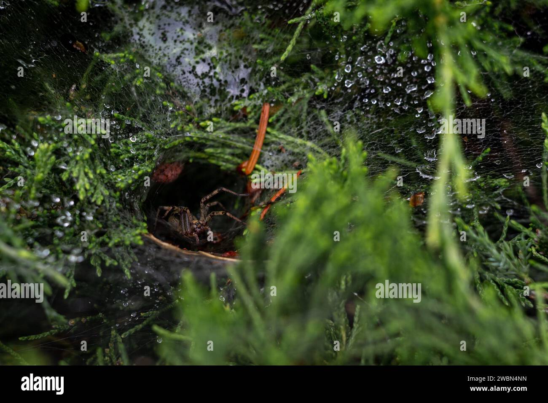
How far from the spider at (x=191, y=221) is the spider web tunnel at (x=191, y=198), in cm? Approximately 1.3 cm.
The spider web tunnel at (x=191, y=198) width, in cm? Approximately 3.9 cm.
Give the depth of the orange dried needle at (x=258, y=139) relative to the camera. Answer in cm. Approximately 13.8 cm.
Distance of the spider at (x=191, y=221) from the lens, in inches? Approximately 5.5 in.
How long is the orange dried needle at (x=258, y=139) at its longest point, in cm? Approximately 2.6 cm.
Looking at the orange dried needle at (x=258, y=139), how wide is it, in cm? Approximately 0.3 cm.
